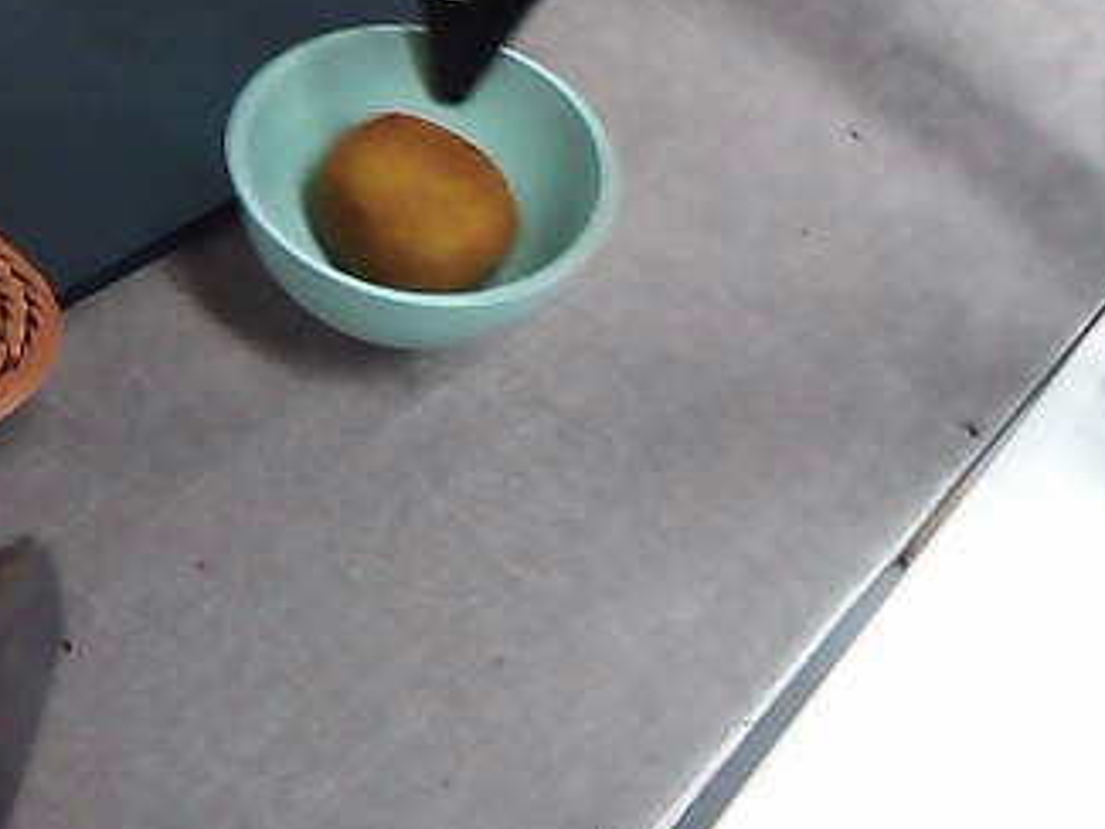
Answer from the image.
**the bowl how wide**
Probably around 128 millimetres.

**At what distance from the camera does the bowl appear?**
Its depth is about 549 millimetres.

